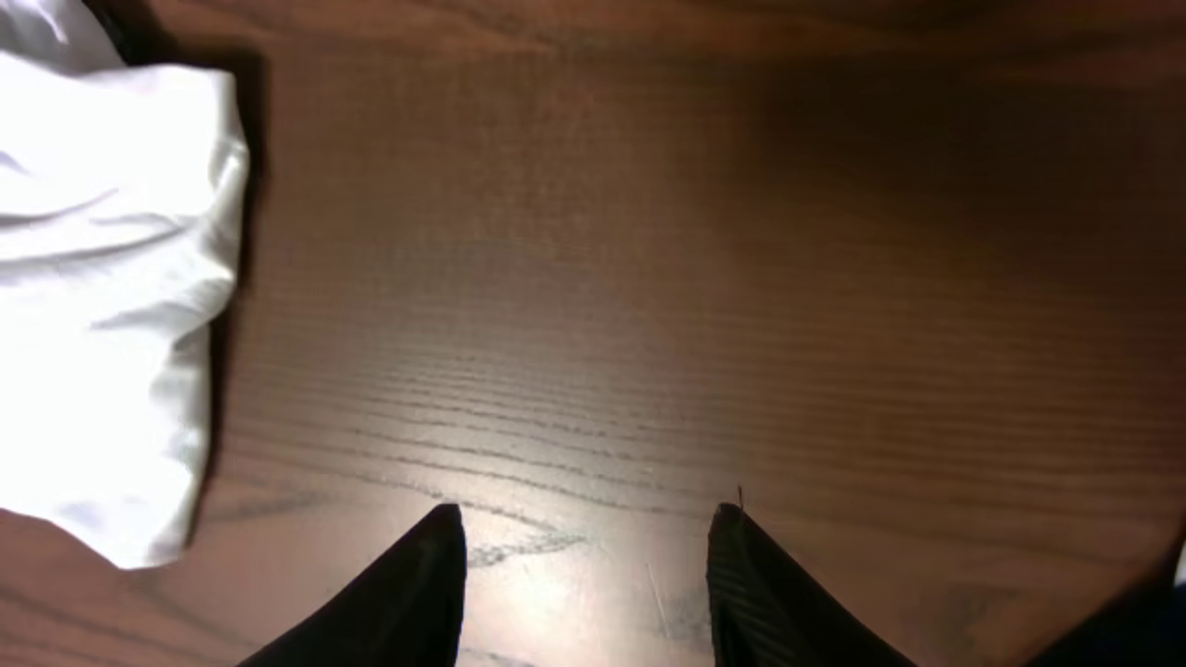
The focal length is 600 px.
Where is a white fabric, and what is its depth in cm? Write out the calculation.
Pixel: (121, 138)
Endpoints: (124, 67), (124, 566)
Size in the image = 566 - 67 = 499 px
Physical size ≈ 19.8 cm
Depth = focal length * physical size / size in the image = 600 * 19.8 / 499 = 23.8 cm
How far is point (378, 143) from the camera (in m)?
0.223
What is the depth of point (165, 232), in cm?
22.4
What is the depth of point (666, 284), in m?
0.220
